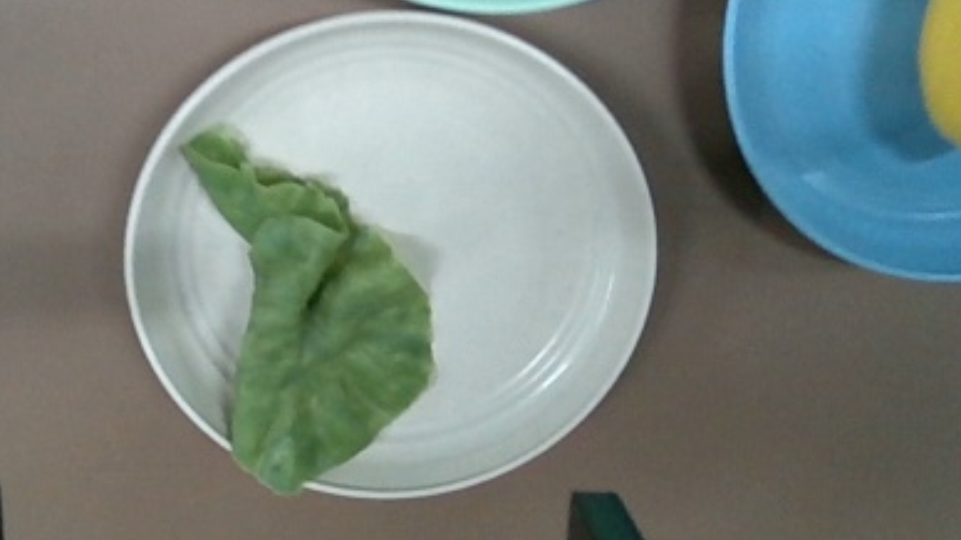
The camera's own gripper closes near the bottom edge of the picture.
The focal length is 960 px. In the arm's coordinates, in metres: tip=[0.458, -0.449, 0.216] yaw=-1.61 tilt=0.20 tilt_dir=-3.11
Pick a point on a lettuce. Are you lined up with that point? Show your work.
Lettuce: pixel (318, 325)
Where the gripper would land: (310, 184)
Error right in the picture ≈ 0.002 m
Error up in the picture ≈ -0.055 m
Picture right, in the arm's axes = (cos(yaw), sin(yaw)) = (cos(-1.61), sin(-1.61)) = (-0.039, -0.999)
Picture up, in the arm's axes = (-sin(yaw), cos(yaw)) = (0.999, -0.039)
Move = error right × picture right + error up × picture up = 0.002 × (-0.039, -0.999) + (-0.055) × (0.999, -0.039) = (-0.055, 0.000) m
Goal = tip + move = (0.458, -0.449) + (-0.055, 0.000) = (0.403, -0.449) m
Distance to move = √((-0.055)² + 0.000²) = 0.055 m
Lined up (within 0.02 m)? 0.055 ≥ 0.02, so no
